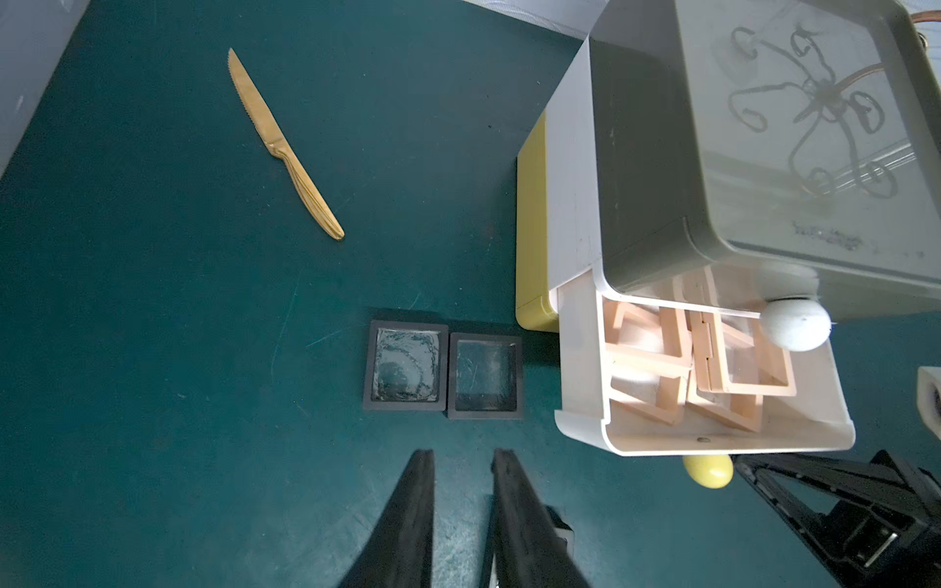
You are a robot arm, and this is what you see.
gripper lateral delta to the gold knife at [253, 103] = 209 mm left
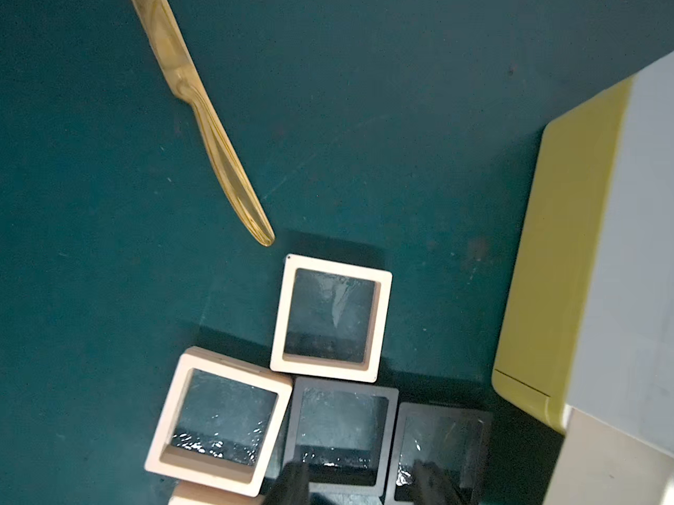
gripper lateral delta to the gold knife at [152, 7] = 125 mm left
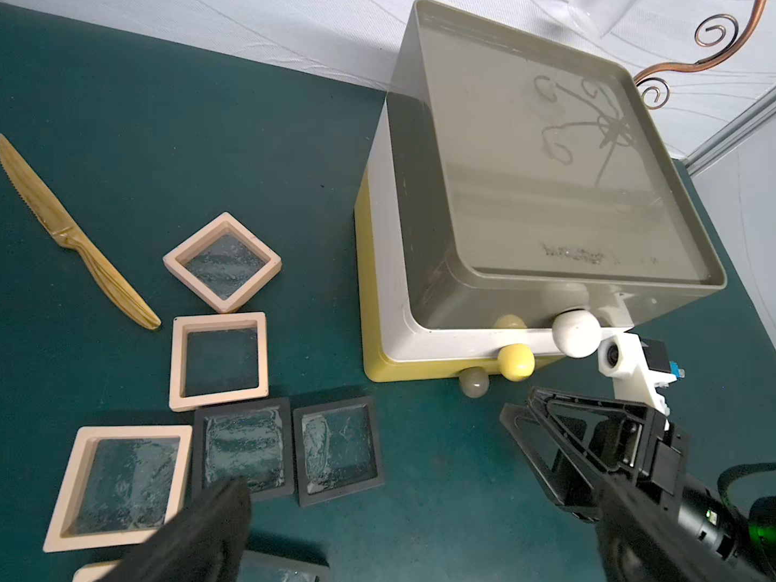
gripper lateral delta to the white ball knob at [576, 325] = 95 mm right
